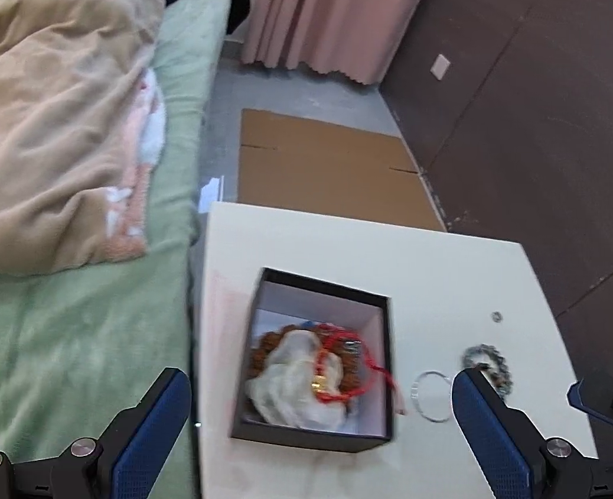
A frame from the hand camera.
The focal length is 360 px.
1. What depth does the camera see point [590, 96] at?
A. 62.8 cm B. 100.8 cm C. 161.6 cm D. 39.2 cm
A
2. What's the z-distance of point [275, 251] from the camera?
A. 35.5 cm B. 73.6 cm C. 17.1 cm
A
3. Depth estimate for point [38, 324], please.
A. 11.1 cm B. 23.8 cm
B
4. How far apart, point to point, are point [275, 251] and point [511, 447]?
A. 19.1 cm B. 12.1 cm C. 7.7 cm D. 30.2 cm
D
